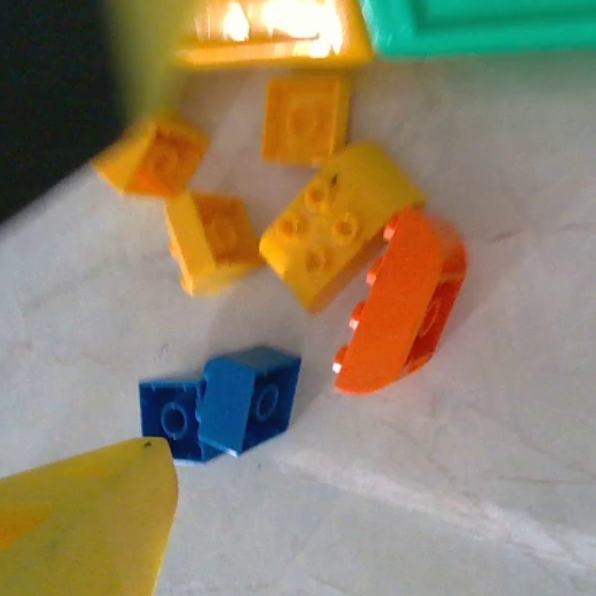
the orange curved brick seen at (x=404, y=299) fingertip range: 0.09 metres.
